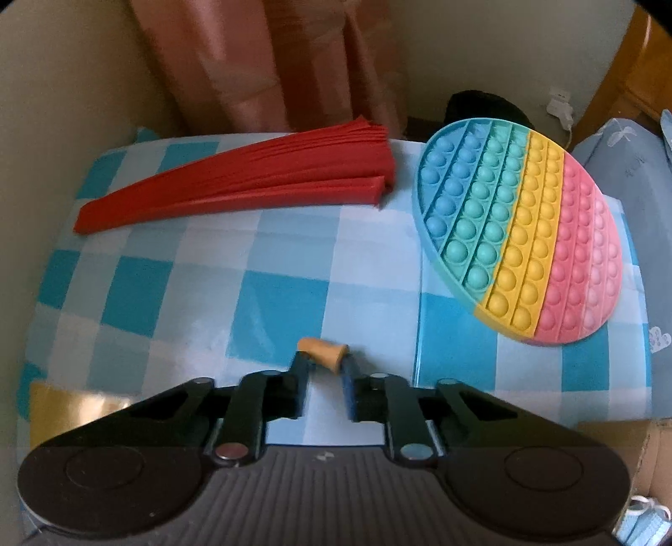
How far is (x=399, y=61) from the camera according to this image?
646 millimetres

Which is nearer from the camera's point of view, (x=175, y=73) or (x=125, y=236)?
(x=125, y=236)

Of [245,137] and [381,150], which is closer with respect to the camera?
[381,150]

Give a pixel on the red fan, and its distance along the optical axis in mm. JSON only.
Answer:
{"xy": [252, 177], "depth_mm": 199}

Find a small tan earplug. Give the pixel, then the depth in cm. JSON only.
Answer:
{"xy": [326, 353], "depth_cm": 16.2}

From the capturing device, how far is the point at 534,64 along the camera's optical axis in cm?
55.4

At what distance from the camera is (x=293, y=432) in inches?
6.27

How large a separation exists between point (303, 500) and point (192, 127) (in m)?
0.471

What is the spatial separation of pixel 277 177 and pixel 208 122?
265mm

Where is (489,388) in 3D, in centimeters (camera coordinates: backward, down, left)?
(-16.1, 5.9, -9.5)

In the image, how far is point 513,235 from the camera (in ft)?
0.596

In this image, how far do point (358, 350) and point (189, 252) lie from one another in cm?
13.0

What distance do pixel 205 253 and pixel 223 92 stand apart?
19.0cm

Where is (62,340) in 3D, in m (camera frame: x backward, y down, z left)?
(-0.183, 0.043, 0.215)

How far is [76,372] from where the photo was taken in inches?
6.84

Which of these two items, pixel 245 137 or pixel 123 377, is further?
pixel 245 137

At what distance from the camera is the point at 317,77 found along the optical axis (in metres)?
0.335

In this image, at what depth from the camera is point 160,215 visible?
208 mm

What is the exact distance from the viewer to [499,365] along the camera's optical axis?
16.5 centimetres
